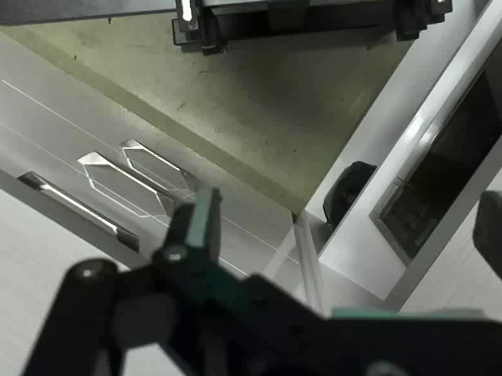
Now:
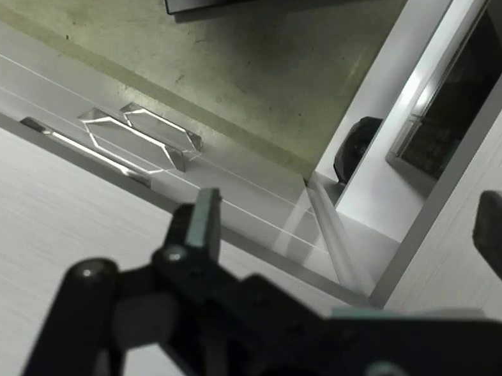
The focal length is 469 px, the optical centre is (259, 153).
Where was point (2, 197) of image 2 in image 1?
out of view
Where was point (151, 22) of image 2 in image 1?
[158, 50]
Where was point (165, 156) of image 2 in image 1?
[156, 201]
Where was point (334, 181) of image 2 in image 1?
[322, 221]
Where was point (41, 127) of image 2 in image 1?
[40, 182]
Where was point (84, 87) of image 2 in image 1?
[86, 116]
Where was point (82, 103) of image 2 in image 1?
[84, 140]
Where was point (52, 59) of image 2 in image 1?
[58, 83]
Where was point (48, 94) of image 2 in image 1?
[50, 130]
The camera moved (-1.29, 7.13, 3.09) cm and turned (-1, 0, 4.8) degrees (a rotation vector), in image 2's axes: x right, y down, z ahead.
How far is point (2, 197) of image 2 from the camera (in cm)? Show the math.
Match in image 1: out of view, so can't triangulate
Depth ≈ 43.8 cm
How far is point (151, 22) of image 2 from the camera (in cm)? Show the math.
Match in image 1: (158, 50)
Lens distortion: small
Corrected for the turn = (158, 50) rotated by (1, 0, -4.8) degrees = (149, 50)
Disparity in y = 50 - 22 = 28 px
Pixels from centre = 50 - 153 = -103 px
Depth = (focal length * move down - pixels from centre * move ahead) / disparity = (469 * 7.13 - (-103) * 3.09) / 28 = (3343.97 - (-318.27)) / 28 = 3662.24 / 28 = 130.8 cm
